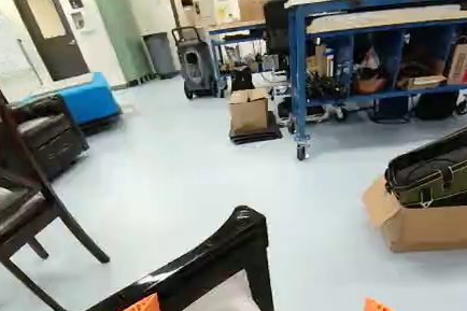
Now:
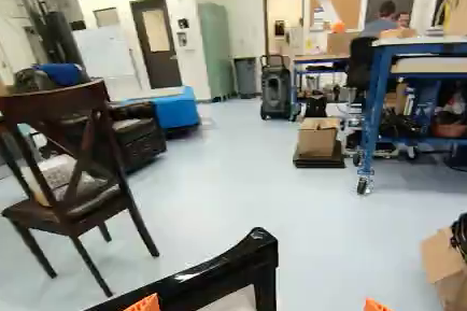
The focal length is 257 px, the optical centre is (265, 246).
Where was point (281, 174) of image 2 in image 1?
[220, 154]
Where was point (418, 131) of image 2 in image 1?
[342, 91]
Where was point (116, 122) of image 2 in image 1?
[21, 124]
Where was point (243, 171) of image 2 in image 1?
[180, 157]
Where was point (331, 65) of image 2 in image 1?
[248, 32]
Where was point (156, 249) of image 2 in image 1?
[105, 254]
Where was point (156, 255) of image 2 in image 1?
[106, 261]
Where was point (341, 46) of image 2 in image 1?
[254, 12]
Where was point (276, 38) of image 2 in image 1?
[184, 9]
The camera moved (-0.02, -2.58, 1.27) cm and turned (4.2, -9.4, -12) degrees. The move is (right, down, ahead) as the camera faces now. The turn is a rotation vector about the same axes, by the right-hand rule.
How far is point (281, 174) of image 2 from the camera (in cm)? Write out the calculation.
In image 1: (220, 154)
Lens distortion: small
Corrected for the turn = (220, 154) rotated by (-4.2, 9.4, 12) degrees = (280, 173)
Shift in x = 280 − 281 = -1 px, too small to triangulate
Depth by eye ≈ 250.0 cm
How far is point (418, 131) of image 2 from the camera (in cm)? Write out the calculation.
In image 1: (342, 91)
Lens distortion: small
Corrected for the turn = (342, 91) rotated by (-4.2, 9.4, 12) degrees = (417, 129)
Shift in y = 129 − 131 = -2 px, too small to triangulate
Depth by eye ≈ 186.9 cm
